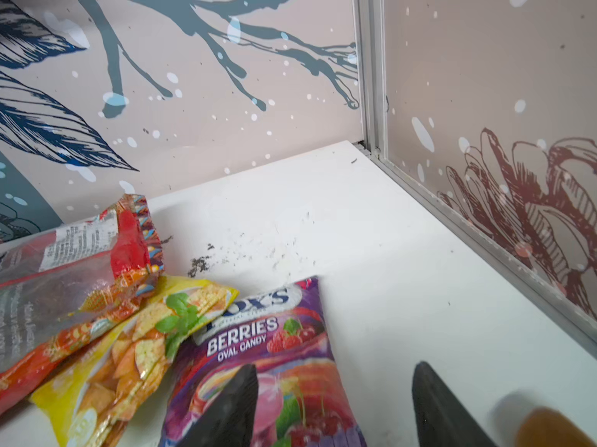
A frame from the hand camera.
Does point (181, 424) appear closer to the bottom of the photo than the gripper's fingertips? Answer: Yes.
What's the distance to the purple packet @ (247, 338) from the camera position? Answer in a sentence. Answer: The estimated depth of the purple packet @ (247, 338) from the camera is 18.8 centimetres.
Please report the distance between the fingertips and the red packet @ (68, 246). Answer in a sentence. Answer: Measured at the fingertips, my distance to the red packet @ (68, 246) is 33.4 centimetres.
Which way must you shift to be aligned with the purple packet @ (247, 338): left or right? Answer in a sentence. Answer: Relative to the end effector, the purple packet @ (247, 338) falls on the left.
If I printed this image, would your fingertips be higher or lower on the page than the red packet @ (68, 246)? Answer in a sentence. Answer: In the image, the fingertips appear lower than the red packet @ (68, 246).
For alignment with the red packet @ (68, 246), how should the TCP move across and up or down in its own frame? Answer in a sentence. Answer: The sideways and vertical offset from the gripper's axis to the red packet @ (68, 246) is 27.9 centimetres to the left and 5.3 centimetres down.
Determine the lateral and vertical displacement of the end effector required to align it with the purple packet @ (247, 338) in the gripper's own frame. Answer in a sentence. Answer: The alignment correction needed for the purple packet @ (247, 338) in the gripper's own frame is 6.2 centimetres to the left and 6.5 centimetres down.
